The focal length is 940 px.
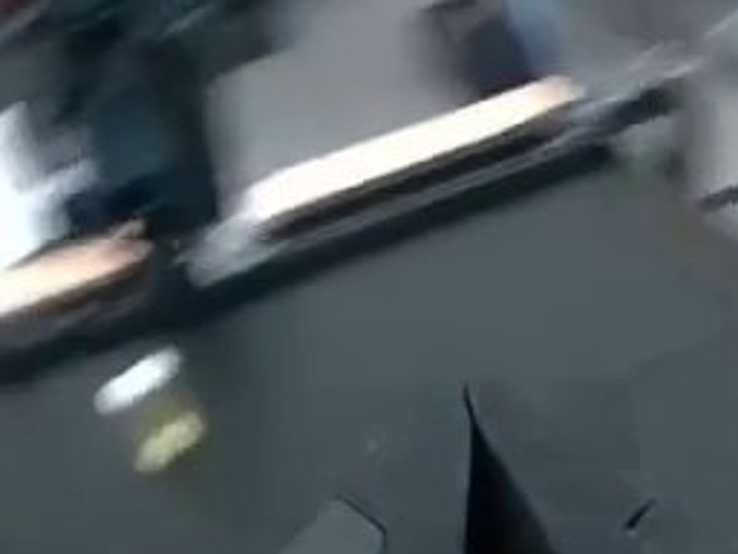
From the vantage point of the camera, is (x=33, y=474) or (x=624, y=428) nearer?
(x=624, y=428)

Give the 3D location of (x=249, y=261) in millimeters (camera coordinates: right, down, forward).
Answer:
(-95, -13, 732)

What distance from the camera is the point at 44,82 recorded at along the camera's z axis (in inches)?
12.23

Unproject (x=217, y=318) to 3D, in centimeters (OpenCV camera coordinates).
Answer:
(-11.7, 3.2, 71.5)

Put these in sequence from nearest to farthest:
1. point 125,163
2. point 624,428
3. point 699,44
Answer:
point 125,163, point 624,428, point 699,44

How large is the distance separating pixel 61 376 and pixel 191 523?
215mm

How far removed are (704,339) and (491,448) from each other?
511 mm

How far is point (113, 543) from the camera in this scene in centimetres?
54.3

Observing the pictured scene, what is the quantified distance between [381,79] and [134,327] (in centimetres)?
270.5

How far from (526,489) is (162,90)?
30.3 centimetres

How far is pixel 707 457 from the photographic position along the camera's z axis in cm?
48.8

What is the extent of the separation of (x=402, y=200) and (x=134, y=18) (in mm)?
435

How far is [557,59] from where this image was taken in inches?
121.05

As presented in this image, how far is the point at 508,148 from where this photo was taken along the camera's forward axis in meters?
0.784

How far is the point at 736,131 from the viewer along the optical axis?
240.7cm

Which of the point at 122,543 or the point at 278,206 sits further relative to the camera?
the point at 278,206

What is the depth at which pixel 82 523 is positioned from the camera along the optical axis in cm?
56.4

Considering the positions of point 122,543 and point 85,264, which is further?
point 85,264

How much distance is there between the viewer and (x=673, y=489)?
0.476 metres

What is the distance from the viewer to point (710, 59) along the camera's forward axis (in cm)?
279.0

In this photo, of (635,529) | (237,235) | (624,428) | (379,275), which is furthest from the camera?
(237,235)

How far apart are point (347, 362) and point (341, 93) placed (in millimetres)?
2735

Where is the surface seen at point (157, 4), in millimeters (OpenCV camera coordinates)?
(-79, -101, 342)
